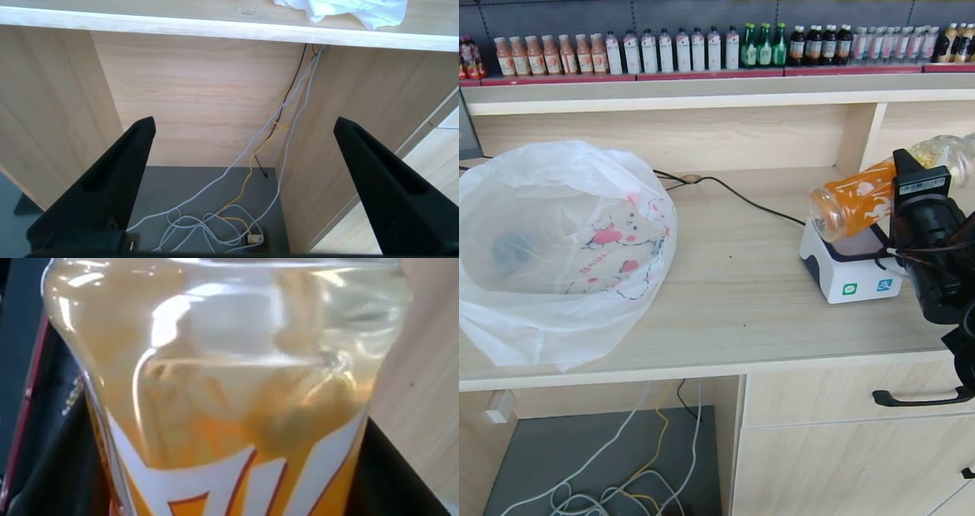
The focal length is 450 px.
[INFO] point (x=449, y=325) vs point (x=42, y=515) farther: point (x=449, y=325)
[INFO] point (x=437, y=298) compared to point (x=418, y=495), nearer: point (x=418, y=495)
[INFO] spatial distance point (x=420, y=295) to point (x=42, y=515) (mm): 337
